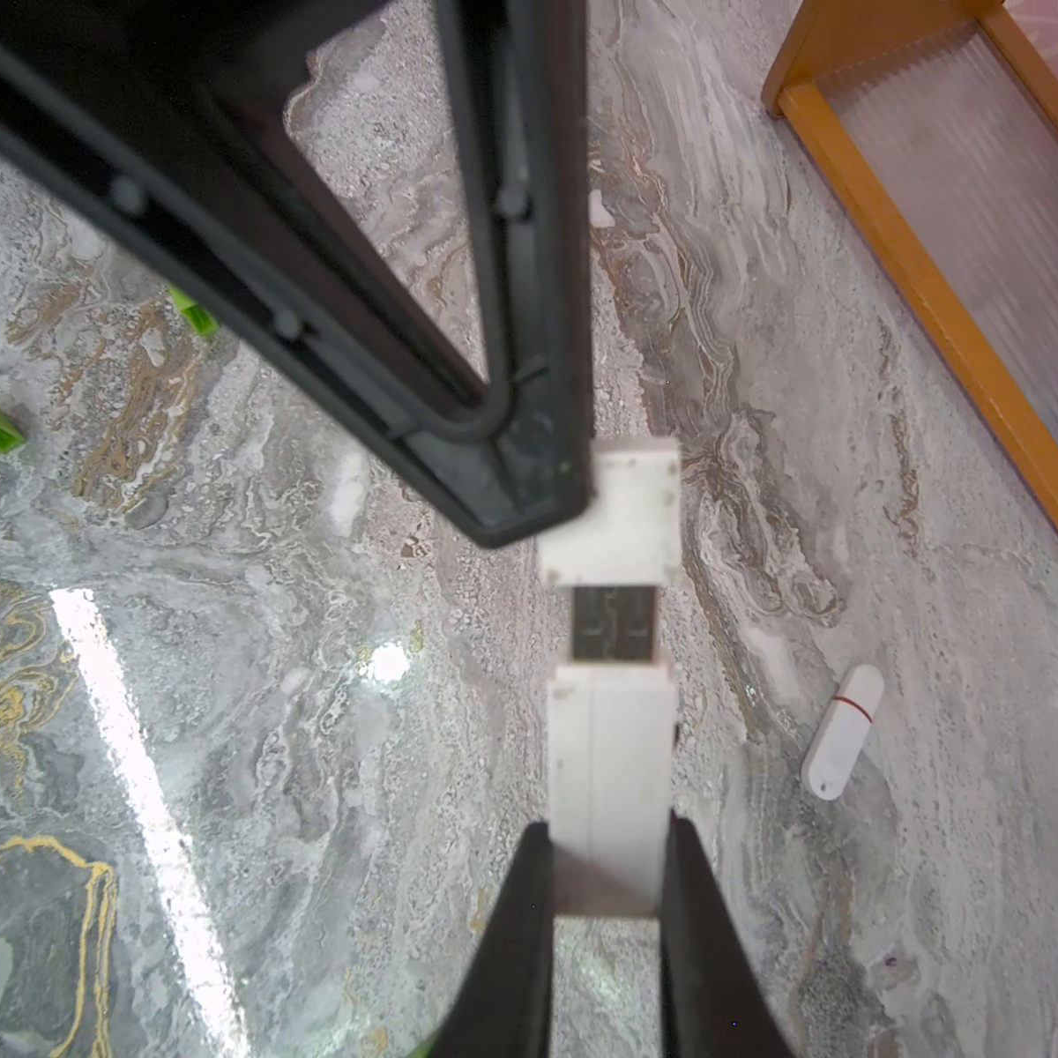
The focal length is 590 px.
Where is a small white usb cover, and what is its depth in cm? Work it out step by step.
Position in the image: (838, 743)
Edges: (815, 795), (871, 666)
Size in the image = √((871 - 815)² + (795 - 666)²) = 141 px
Real size ≈ 5.8 cm
Distance from the camera = focal length · real size / size in the image = 590 · 5.8 / 141 = 24.3 cm
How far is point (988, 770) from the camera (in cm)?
27.3
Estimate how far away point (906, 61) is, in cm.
36.6
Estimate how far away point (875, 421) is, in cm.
30.6
